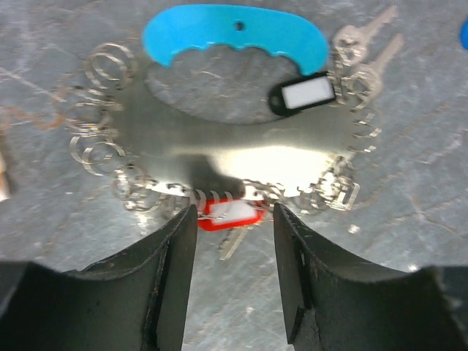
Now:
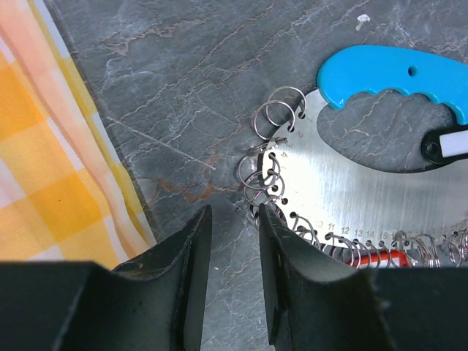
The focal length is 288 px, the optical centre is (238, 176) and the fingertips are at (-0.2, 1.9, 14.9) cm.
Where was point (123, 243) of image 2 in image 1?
out of view
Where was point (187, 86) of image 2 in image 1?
[32, 24]
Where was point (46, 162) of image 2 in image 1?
out of view
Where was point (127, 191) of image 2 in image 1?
out of view
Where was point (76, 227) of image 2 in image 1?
out of view
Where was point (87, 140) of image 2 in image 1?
out of view
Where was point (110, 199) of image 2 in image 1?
out of view
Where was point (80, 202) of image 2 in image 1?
out of view
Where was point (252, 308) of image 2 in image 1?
[105, 234]
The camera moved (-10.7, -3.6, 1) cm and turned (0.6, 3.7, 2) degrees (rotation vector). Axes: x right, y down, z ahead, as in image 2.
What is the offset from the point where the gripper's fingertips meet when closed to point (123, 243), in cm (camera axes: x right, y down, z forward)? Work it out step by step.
In image 1: out of view, so can't triangulate
Depth: about 13.3 cm
Right of the camera = (x - centre x) * depth / focal length = (123 - 238) * 13.3 / 288 = -5.3 cm
Down from the camera = (y - centre y) * depth / focal length = (243 - 176) * 13.3 / 288 = 3.1 cm
Offset = (right, down, depth) - fingertips = (-5.3, 3.1, 13.3) - (-0.2, 1.9, 14.9) = (-5.1, 1.2, -1.6) cm
Between the fingers? no
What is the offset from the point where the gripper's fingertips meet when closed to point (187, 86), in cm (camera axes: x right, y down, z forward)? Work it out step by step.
In image 1: (32, 24)
Lens distortion: small
With the camera's turn undone = (32, 24) rotated by (-0.6, -3.7, -2) degrees = (-2, 28)
Disparity in x = -2 - 187 = -189 px
Pixels from centre = -2 - 238 = -240 px
Depth = (focal length * move right - pixels from centre * move ahead) / disparity = (288 * (-10.7) - (-240) * 1) / (-189) = (-3081.6 - (-240)) / (-189) = -2841.6 / (-189) = 15.0 cm
Right of the camera = (x - centre x) * depth / focal length = (187 - 238) * 15.0 / 288 = -2.7 cm
Down from the camera = (y - centre y) * depth / focal length = (86 - 176) * 15.0 / 288 = -4.7 cm
Offset = (right, down, depth) - fingertips = (-2.7, -4.7, 15.0) - (-0.2, 1.9, 14.9) = (-2.5, -6.6, 0.1) cm
Between the fingers? no
